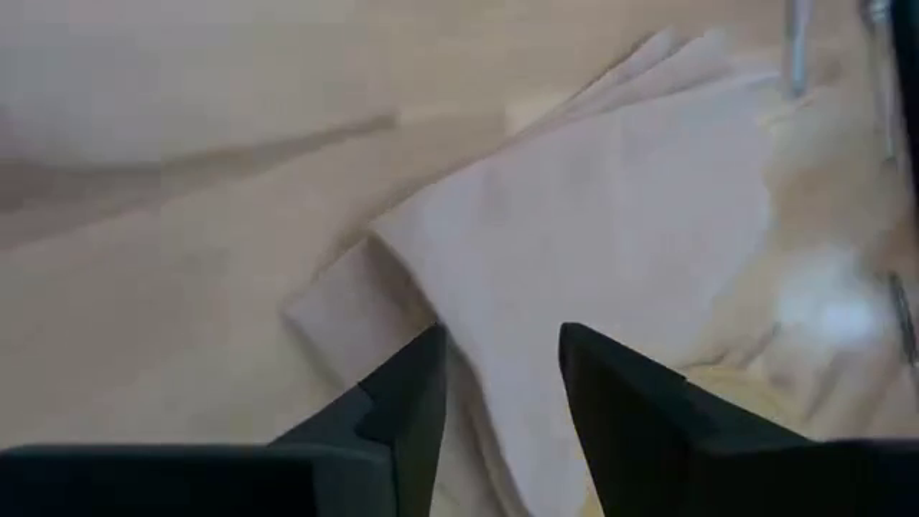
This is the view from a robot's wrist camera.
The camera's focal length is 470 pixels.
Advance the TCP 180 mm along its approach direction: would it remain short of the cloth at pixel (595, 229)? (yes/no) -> No
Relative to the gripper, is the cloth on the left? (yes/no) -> No
